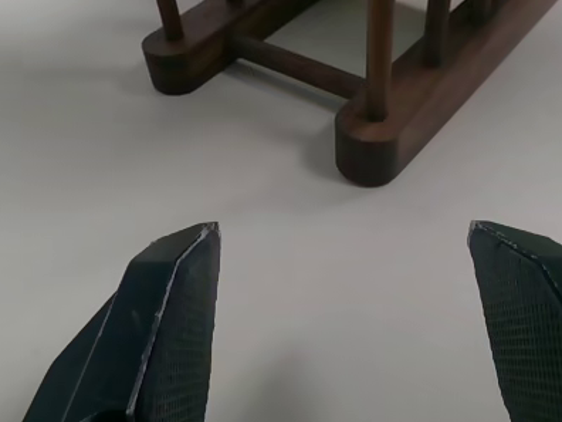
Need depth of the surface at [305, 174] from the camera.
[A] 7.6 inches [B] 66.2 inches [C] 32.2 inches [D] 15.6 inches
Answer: A
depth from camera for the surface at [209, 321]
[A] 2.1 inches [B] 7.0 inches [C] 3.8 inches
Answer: C
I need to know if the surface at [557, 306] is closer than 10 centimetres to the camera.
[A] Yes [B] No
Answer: A
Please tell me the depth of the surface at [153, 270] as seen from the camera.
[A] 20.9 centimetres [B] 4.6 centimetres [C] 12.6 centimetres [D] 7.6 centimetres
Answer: D
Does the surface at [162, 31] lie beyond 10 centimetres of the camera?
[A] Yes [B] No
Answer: A
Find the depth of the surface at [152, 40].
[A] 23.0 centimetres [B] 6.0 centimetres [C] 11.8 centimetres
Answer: A
